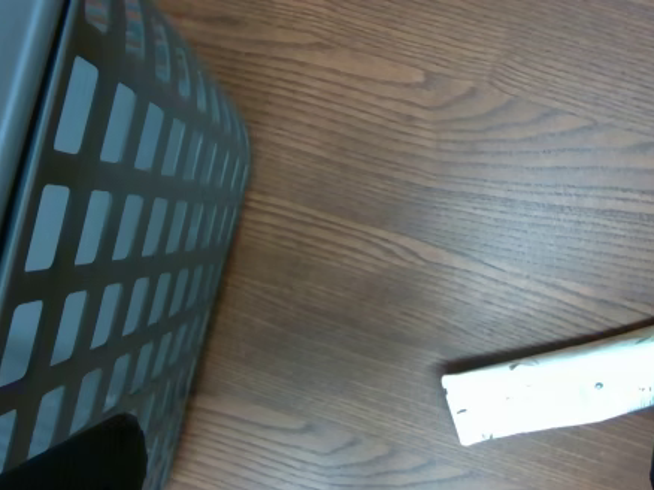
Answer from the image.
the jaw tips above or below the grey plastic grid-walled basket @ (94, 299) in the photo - below
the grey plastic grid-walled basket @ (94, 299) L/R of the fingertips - left
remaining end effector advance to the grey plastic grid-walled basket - 0.085 m
